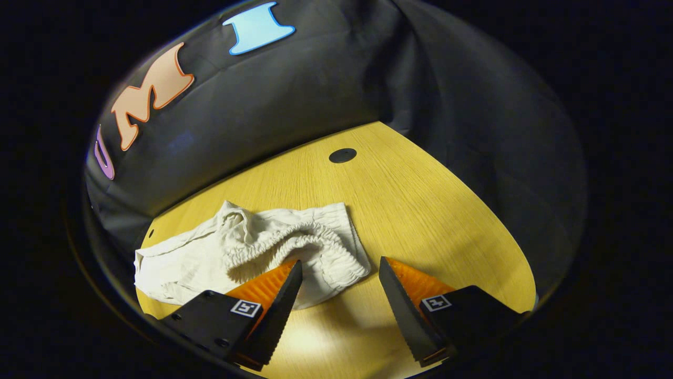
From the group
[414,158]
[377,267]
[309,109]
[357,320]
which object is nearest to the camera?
[357,320]

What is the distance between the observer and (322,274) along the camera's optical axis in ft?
0.470

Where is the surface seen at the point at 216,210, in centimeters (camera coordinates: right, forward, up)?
(-27.3, 30.8, -4.2)

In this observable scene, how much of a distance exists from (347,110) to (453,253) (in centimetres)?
41.7

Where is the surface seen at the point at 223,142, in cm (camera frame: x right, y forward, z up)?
(-30.0, 35.2, 15.2)

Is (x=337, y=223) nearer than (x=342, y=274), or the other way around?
(x=342, y=274)

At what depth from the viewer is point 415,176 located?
23.1cm

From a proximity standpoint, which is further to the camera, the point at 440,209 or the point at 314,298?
the point at 440,209

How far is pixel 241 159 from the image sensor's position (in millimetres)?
398

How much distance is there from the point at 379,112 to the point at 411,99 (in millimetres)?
115

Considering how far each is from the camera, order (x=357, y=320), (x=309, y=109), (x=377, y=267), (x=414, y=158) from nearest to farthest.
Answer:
(x=357, y=320) < (x=377, y=267) < (x=414, y=158) < (x=309, y=109)

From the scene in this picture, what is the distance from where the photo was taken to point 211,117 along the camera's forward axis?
290 millimetres

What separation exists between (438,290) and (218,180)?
0.567 metres

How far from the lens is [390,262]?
13.1 cm

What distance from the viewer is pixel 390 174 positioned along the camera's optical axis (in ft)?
0.809

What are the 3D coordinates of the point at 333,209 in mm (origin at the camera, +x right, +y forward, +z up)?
(-4, 207, -22)

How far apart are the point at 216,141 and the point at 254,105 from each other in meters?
0.150

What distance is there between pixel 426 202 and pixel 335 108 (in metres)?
0.341

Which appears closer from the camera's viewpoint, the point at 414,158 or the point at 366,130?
the point at 414,158

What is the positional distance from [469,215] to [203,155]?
0.596m

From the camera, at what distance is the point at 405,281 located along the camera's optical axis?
98 mm

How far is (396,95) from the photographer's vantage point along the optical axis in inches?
14.76

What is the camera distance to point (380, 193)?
224 mm
